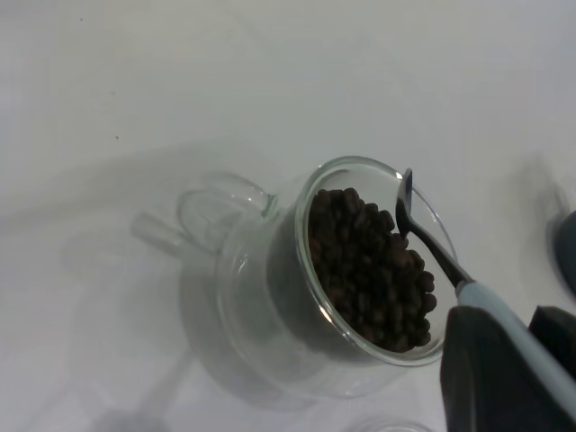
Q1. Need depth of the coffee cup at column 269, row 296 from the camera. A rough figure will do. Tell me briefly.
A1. The coffee cup at column 269, row 296 sits 10 in from the camera.

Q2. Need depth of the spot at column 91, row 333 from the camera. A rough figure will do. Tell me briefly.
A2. The spot at column 91, row 333 sits 9 in from the camera.

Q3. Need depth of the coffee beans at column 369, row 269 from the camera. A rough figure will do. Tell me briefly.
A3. The coffee beans at column 369, row 269 sits 9 in from the camera.

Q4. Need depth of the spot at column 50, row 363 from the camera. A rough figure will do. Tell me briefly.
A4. The spot at column 50, row 363 sits 9 in from the camera.

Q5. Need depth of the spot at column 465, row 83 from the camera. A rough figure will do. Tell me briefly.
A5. The spot at column 465, row 83 sits 20 in from the camera.

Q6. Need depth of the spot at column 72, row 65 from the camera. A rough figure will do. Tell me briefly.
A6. The spot at column 72, row 65 sits 11 in from the camera.

